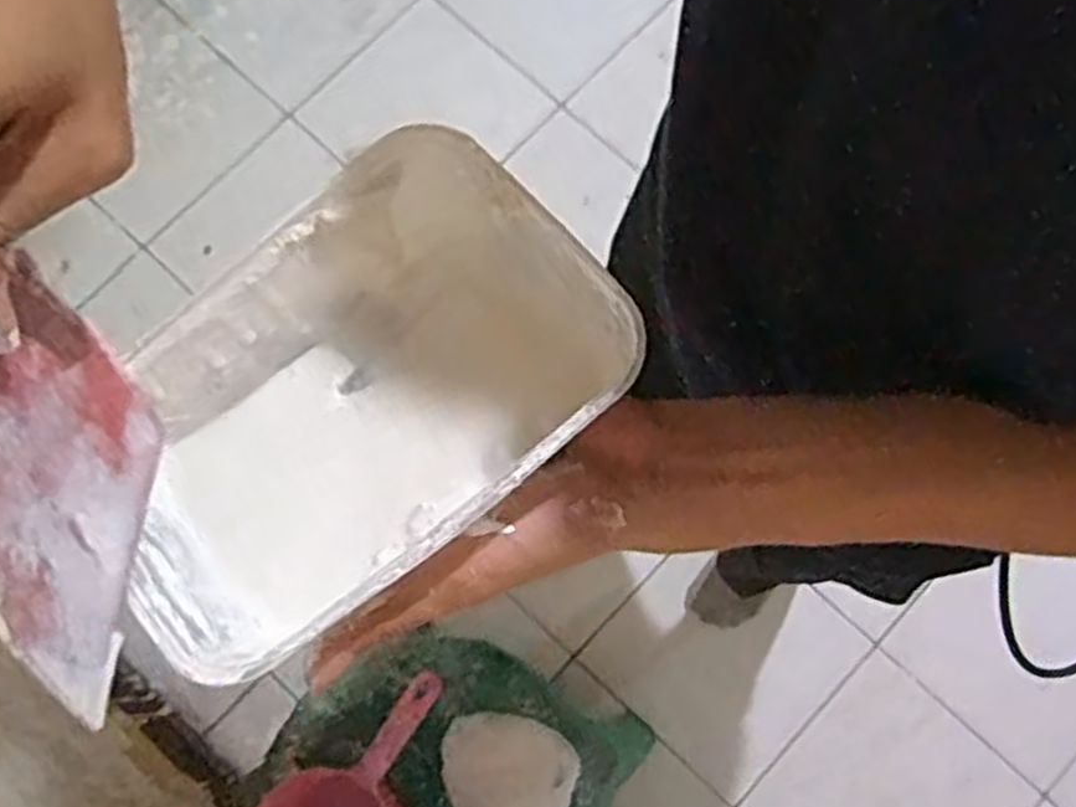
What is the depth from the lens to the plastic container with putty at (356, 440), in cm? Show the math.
Edges: (129, 611), (566, 227)
Physical size parallel to the image plane ≈ 18.9 cm
Size in the image = √((566 − 129)² + (611 − 227)²) = 582 px
Focal length ≈ 990 px
Distance = focal length × physical size / size in the image = 990 × 18.9 / 582 = 32.1 cm
